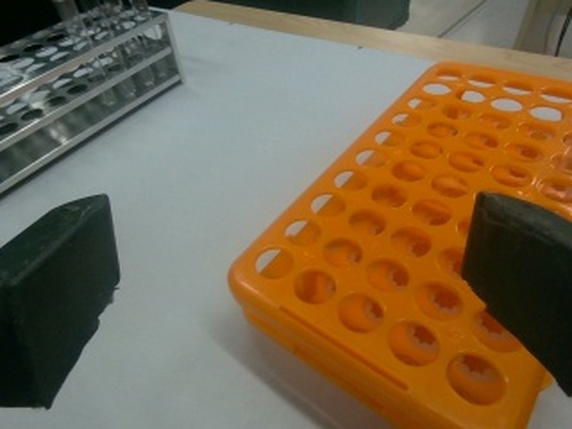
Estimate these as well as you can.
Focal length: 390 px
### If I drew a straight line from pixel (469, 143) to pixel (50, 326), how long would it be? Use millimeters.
229 mm.

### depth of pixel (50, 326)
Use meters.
0.064 m.

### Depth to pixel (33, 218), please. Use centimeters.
28.5 cm.

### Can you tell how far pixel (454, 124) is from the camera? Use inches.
9.5 in.

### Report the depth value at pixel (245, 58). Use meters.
0.445 m.

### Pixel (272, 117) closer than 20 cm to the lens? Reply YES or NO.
NO.

